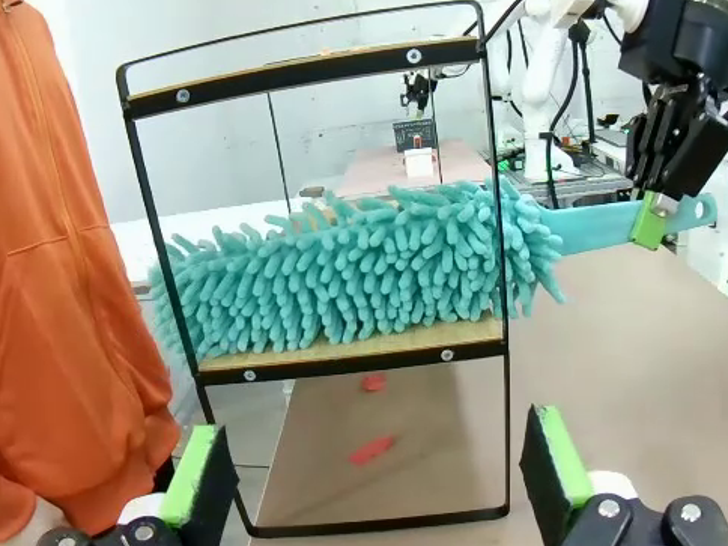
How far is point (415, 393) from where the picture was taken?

57.0 cm

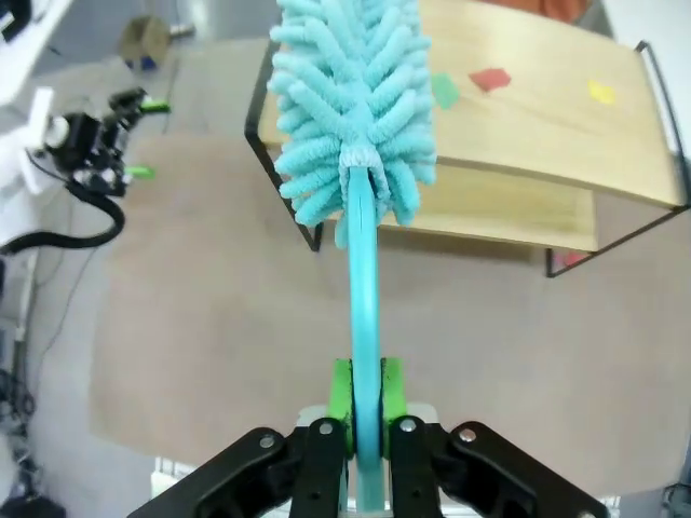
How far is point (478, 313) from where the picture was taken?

59.4 cm

